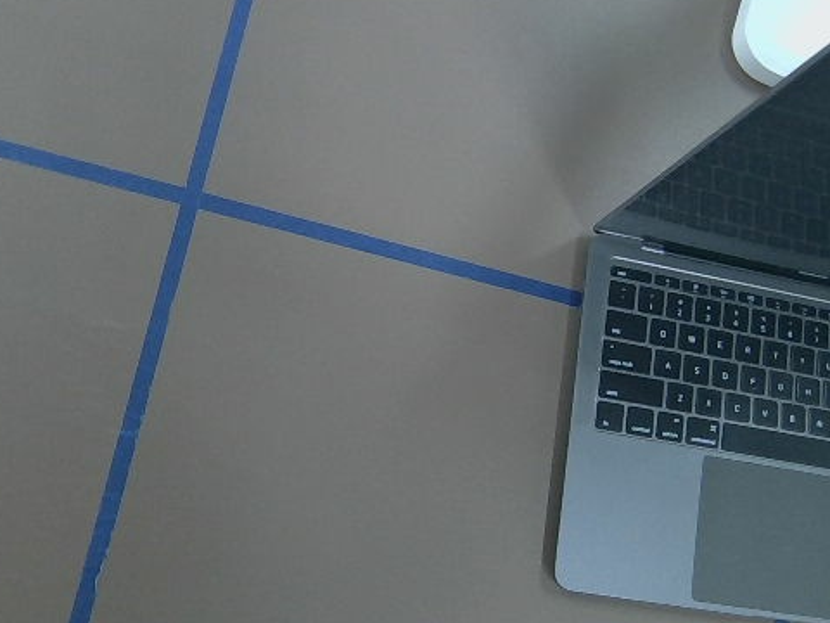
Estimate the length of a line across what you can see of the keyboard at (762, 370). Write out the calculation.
True span: about 10.7 cm
Endpoints: (749, 454), (776, 290)
Span in pixels = sqrt((776 - 749)^2 + (454 - 290)^2) = 166 px
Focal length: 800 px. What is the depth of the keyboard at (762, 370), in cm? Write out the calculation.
Distance = focal length * true span / span in pixels = 800 * 10.7 / 166 = 51.6 cm
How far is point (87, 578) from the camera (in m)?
0.425
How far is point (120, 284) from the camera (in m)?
0.448
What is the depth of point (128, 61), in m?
0.466
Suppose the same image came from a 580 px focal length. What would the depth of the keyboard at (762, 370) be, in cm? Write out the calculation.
Distance = focal length * true span / span in pixels = 580 * 10.7 / 166 = 37.4 cm
